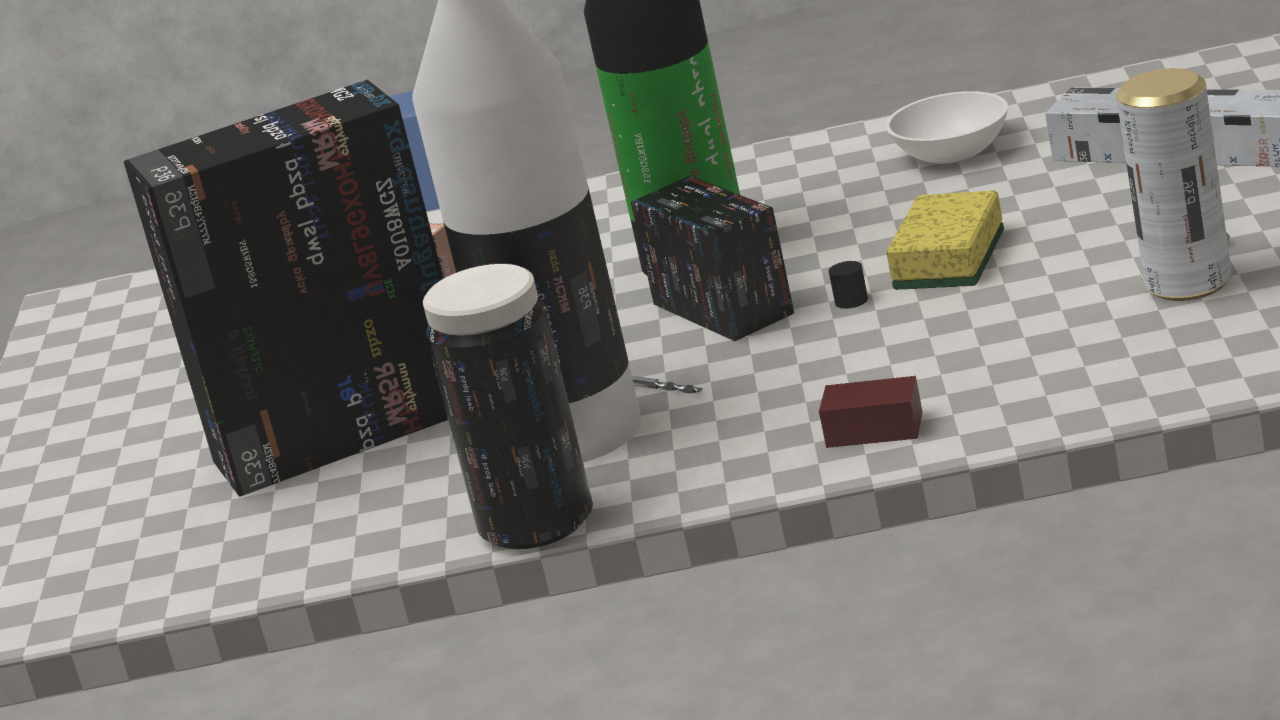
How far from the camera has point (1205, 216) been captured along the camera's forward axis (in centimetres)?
182.3

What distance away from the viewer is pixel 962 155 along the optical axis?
2.104 m

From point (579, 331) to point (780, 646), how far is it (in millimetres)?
1215

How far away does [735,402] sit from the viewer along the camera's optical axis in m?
1.849

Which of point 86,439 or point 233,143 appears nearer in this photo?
point 233,143

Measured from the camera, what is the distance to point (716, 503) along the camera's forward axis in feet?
5.697

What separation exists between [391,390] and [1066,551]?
1267mm

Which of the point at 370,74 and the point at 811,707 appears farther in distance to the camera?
the point at 370,74

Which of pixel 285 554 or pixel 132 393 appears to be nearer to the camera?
pixel 285 554

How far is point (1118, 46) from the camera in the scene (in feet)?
13.849

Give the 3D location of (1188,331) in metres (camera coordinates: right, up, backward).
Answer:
(0.326, 0.017, -1.809)

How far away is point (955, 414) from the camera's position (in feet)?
5.823

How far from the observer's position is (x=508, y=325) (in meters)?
1.678

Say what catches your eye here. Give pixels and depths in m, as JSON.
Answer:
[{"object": "sponge", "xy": [945, 240], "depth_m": 1.931}, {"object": "cap", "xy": [848, 284], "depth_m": 1.930}]

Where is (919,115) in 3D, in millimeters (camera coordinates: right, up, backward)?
(199, 174, -2160)

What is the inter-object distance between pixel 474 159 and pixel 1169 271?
431 mm

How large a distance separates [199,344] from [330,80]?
2.729m

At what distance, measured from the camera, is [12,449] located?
2.010m
